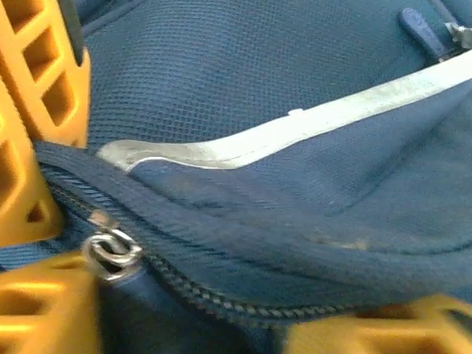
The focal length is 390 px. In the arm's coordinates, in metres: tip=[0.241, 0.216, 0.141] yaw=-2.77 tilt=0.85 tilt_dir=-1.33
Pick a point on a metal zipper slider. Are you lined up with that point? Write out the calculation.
Metal zipper slider: pixel (112, 255)
Going straight down, the gripper lands at: (200, 269)
Error right in the image ≈ -0.020 m
Error up in the image ≈ 0.001 m
Image right, in the arm's axes = (cos(yaw), sin(yaw)) = (cos(-2.77), sin(-2.77)) = (-0.932, -0.363)
Image up, in the arm's axes = (-sin(yaw), cos(yaw)) = (0.363, -0.932)
Move = error right · image right + error up · image up = -0.020 · (-0.932, -0.363) + 0.001 · (0.363, -0.932) = (0.019, 0.006) m
New position = tip + move = (0.241, 0.216) + (0.019, 0.006) = (0.260, 0.222) m
Distance to move = √(0.019² + 0.006²) = 0.01992 m
Lined up (within 0.02 m)? 0.01992 < 0.02, so yes
